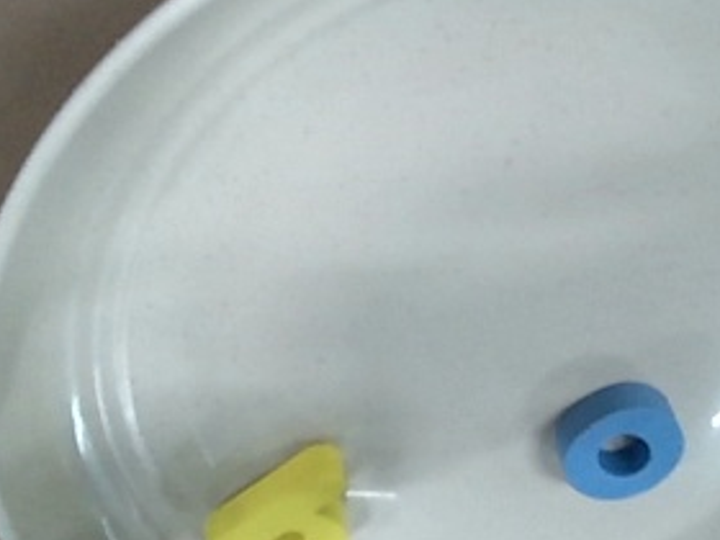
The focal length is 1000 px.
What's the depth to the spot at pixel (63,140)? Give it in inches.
approx. 5.4 in
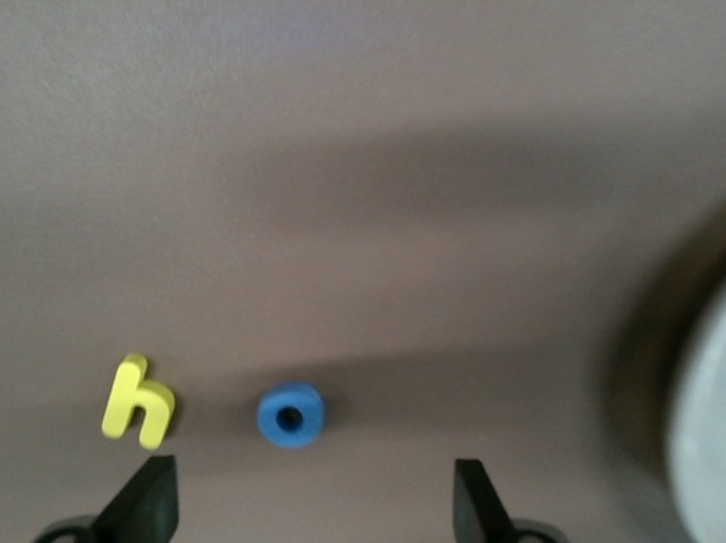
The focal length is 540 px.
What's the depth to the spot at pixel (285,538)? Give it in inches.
approx. 9.0 in
